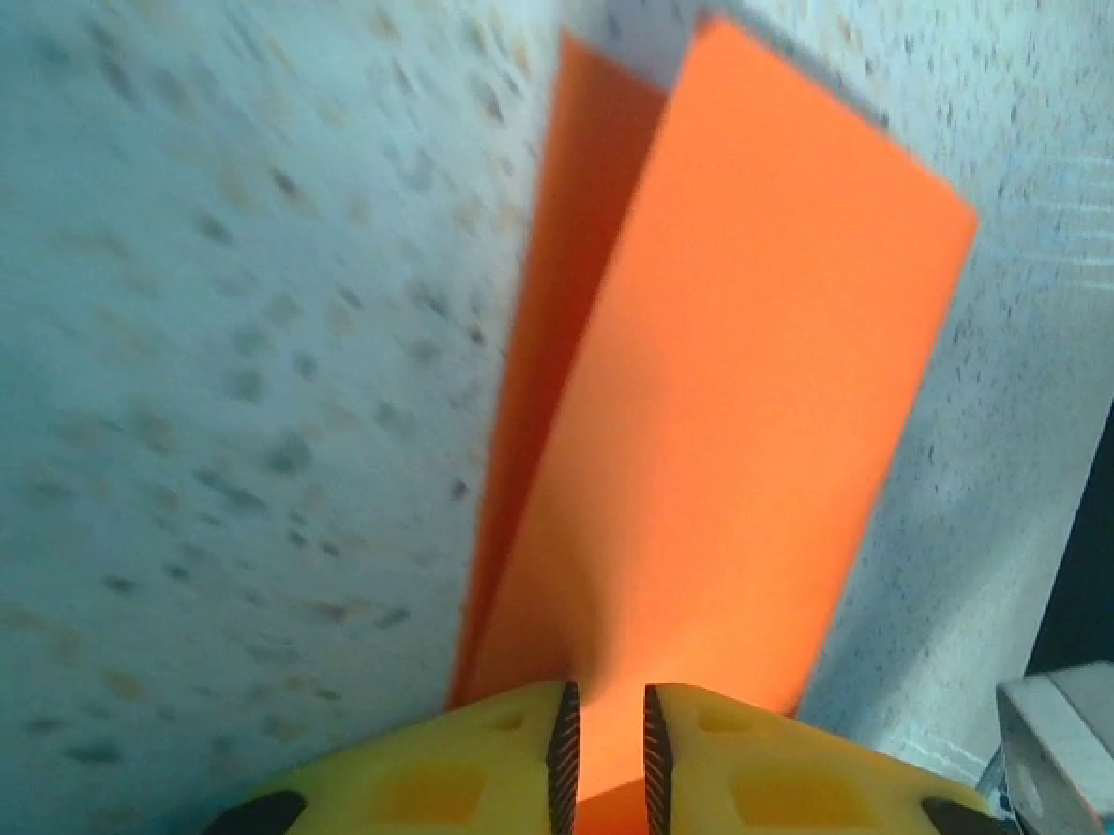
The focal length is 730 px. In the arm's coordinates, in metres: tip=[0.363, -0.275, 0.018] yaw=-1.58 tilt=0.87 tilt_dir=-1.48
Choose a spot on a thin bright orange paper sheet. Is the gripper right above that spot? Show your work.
Thin bright orange paper sheet: at (743, 271)
Where the gripper would land: (571, 693)
Offset right in the picture ≈ 0.035 m
Offset up in the picture ≈ 0.051 m
Picture right, in the arm's axes = (cos(yaw), sin(yaw)) = (cos(-1.58), sin(-1.58)) = (-0.009, -1.000)
Picture up, in the arm's axes = (-sin(yaw), cos(yaw)) = (1.000, -0.009)
Move = offset right * picture right + offset up * picture up = 0.035 * (-0.009, -1.000) + 0.051 * (1.000, -0.009) = (0.051, -0.035) m
New position = tip + move = (0.363, -0.275) + (0.051, -0.035) = (0.414, -0.310) m
Distance to move = sqrt(0.051^2 + (-0.035)^2) = 0.062 m
Lined up (within 0.02 m)? 0.062 >= 0.02, so no
